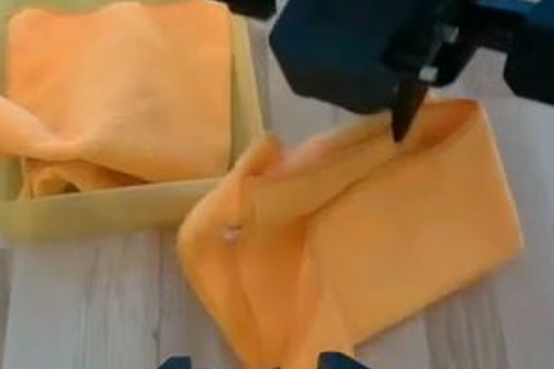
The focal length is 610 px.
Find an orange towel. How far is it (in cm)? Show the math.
Location: (353, 224)
Opposite edges: (212, 315), (490, 129)
Size in the image = √((490 − 212)² + (315 − 129)²) = 334 px
Actual size ≈ 18.8 cm
Distance from the camera = focal length × actual size ÷ size in the image = 610 × 18.8 ÷ 334 = 34.3 cm
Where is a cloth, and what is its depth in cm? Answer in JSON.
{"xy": [109, 112], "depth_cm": 36.3}
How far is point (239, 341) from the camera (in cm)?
34.7
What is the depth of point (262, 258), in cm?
34.6
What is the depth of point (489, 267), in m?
0.364
